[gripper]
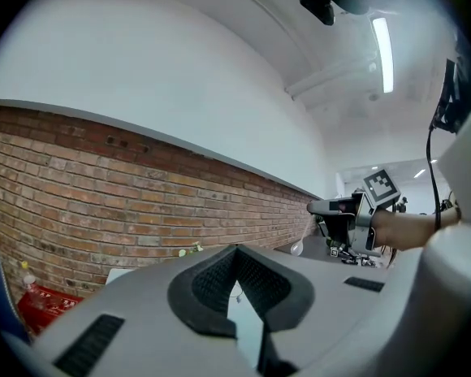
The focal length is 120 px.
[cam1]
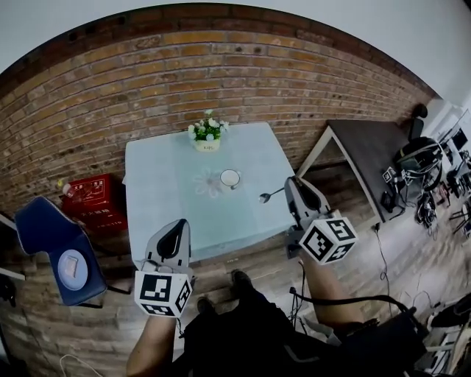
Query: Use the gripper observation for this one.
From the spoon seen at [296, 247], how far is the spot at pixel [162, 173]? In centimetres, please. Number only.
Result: 65.3
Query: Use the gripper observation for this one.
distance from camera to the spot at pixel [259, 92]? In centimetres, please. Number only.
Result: 94.2
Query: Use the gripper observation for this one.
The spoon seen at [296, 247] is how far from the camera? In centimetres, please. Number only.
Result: 23.3
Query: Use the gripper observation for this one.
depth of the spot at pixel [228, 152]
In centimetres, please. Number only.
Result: 68.7
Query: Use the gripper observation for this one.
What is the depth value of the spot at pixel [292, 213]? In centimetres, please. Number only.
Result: 140.3
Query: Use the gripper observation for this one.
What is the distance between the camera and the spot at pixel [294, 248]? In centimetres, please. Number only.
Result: 23.3
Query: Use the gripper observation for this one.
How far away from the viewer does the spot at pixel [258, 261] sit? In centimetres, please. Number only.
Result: 7.9
